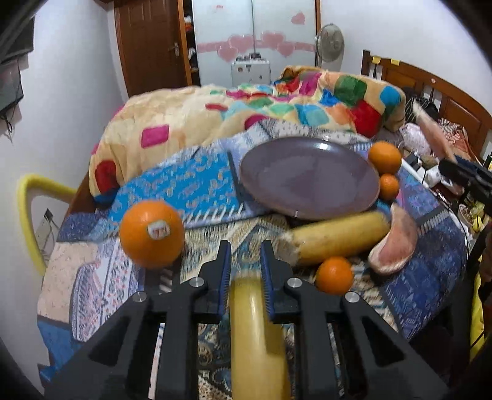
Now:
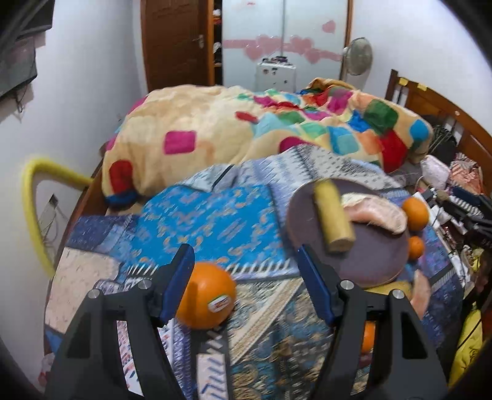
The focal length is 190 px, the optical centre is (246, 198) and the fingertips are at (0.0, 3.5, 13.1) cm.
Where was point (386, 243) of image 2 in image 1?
[352, 182]
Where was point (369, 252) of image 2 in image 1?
[332, 189]
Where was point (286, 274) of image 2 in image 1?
[240, 216]
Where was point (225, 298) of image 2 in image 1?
[164, 226]
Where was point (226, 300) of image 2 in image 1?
[166, 229]
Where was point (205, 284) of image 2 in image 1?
[148, 215]
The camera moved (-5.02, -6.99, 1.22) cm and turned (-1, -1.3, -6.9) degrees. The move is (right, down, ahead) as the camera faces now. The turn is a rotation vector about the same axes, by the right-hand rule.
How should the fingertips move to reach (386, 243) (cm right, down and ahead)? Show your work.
Match in image 1: (352, 182)
Lens distortion: too large to triangulate
Depth: about 21.2 cm
Right of the camera: about 20.1 cm
Down from the camera: about 6.5 cm
From the fingertips = (right, down, depth) - fingertips = (20.1, 6.5, 21.2) - (0.0, 3.5, 13.1) = (20.1, 3.0, 8.1) cm
Would the fingertips close on that exact spot? no
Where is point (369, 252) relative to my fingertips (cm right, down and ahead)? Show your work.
Match in image 1: (332, 189)
Lens distortion: too large to triangulate
Depth: about 20.7 cm
Right of the camera: about 16.5 cm
Down from the camera: about 7.3 cm
From the fingertips = (right, down, depth) - fingertips = (16.5, 7.3, 20.7) - (0.0, 3.5, 13.1) = (16.5, 3.8, 7.6) cm
Would the fingertips close on that exact spot? no
